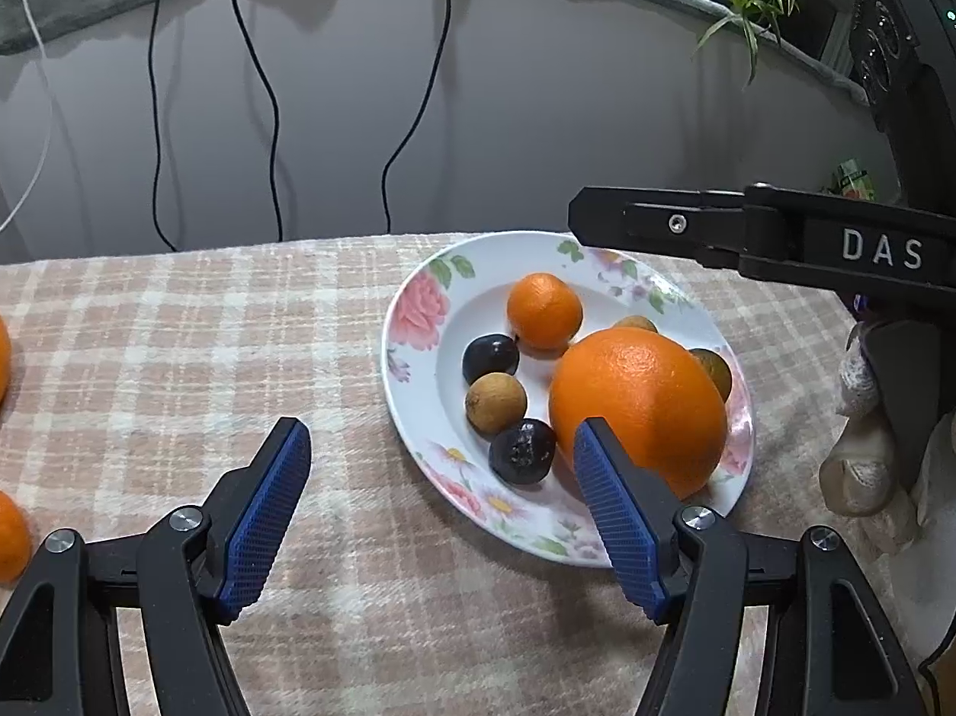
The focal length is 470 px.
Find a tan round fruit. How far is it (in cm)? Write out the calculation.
Pixel: (495, 402)
Opposite edges: (467, 415), (523, 387)
Size in pixels = √((523 − 467)² + (415 − 387)²) = 63 px
Physical size ≈ 2.5 cm
Distance from the camera = focal length × physical size ÷ size in pixels = 470 × 2.5 ÷ 63 = 18.7 cm
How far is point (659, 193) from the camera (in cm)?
12.2
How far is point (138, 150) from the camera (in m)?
0.36
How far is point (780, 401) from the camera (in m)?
0.24
